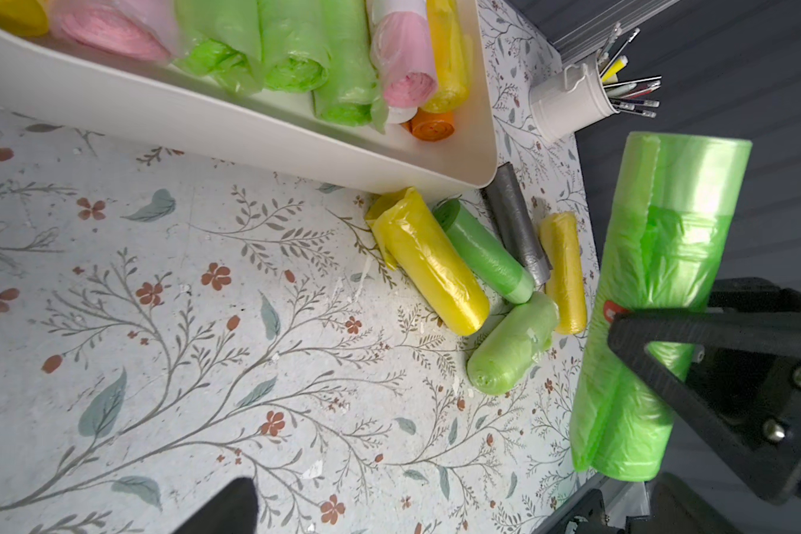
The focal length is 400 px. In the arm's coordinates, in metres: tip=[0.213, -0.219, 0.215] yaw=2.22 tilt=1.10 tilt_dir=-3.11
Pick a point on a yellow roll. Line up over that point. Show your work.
Yellow roll: pixel (413, 243)
Spot straight below the gripper: (182, 455)
Error right in the picture ≈ 0.126 m
Error up in the picture ≈ 0.146 m
Picture right, in the arm's axes = (cos(yaw), sin(yaw)) = (cos(2.22), sin(2.22)) = (-0.605, 0.797)
Picture up, in the arm's axes = (-sin(yaw), cos(yaw)) = (-0.797, -0.605)
Move = error right · picture right + error up · picture up = 0.126 · (-0.605, 0.797) + 0.146 · (-0.797, -0.605) = (-0.193, 0.012) m
Target = tip + move = (0.213, -0.219) + (-0.193, 0.012) = (0.020, -0.207) m
Length of the move = √((-0.193)² + 0.012²) = 0.193 m
Lined up before moving (within 0.02 m)? 0.193 ≥ 0.02, so no
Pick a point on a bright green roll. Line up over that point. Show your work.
Bright green roll: pixel (515, 343)
Spot straight below the gripper: (182, 455)
Error right in the picture ≈ 0.265 m
Error up in the picture ≈ 0.086 m
Picture right, in the arm's axes = (cos(yaw), sin(yaw)) = (cos(2.22), sin(2.22)) = (-0.605, 0.797)
Picture up, in the arm's axes = (-sin(yaw), cos(yaw)) = (-0.797, -0.605)
Move = error right · picture right + error up · picture up = 0.265 · (-0.605, 0.797) + 0.086 · (-0.797, -0.605) = (-0.229, 0.159) m
Target = tip + move = (0.213, -0.219) + (-0.229, 0.159) = (-0.016, -0.060) m
Length of the move = √((-0.229)² + 0.159²) = 0.279 m
Lined up before moving (within 0.02 m)? 0.279 ≥ 0.02, so no
